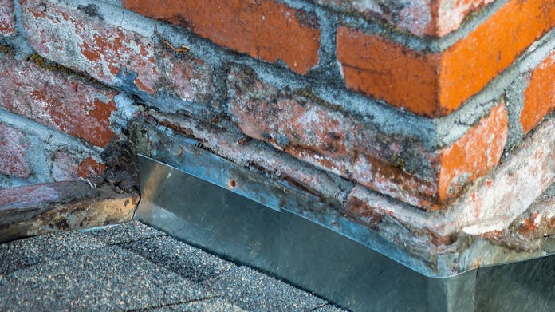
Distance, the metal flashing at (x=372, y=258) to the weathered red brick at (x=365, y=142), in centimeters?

Around 8.8 centimeters

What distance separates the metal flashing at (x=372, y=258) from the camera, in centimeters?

Around 121.8 centimeters

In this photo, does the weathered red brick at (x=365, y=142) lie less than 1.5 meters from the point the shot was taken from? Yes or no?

Yes

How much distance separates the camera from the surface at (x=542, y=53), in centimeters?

Around 123.2 centimeters

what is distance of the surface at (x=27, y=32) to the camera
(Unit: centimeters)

Around 132.3 centimeters

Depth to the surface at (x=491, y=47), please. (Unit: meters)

Around 1.178 meters

